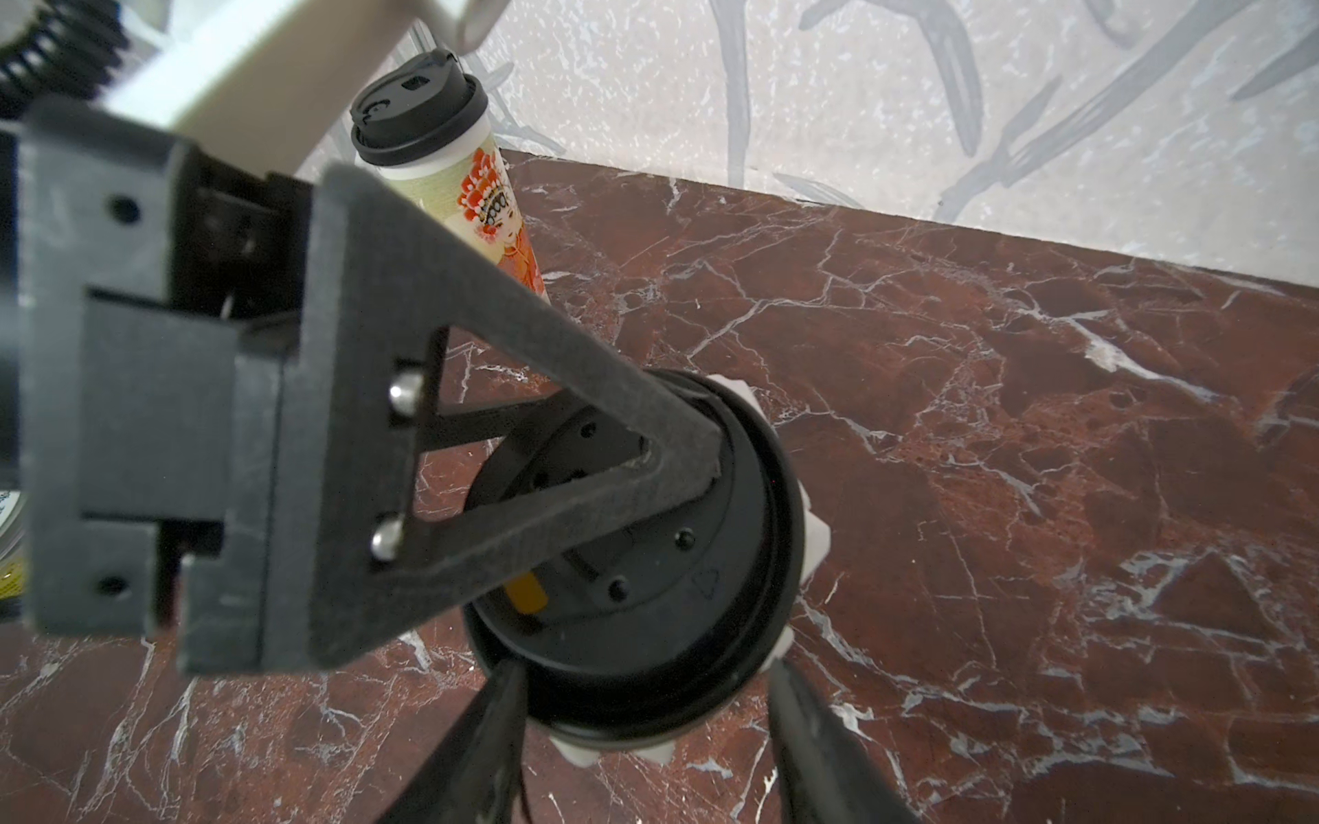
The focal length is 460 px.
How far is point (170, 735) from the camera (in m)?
0.288
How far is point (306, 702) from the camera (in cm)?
28.2
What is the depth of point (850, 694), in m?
0.233
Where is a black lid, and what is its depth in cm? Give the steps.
Location: (423, 104)
Endpoints: (355, 147), (470, 76)
Span in pixels = sqrt((470 - 355)**2 + (147 - 76)**2) = 135 px
True span ~ 8.4 cm
Distance from the camera = focal length * true span / span in pixels = 460 * 8.4 / 135 = 28.6 cm
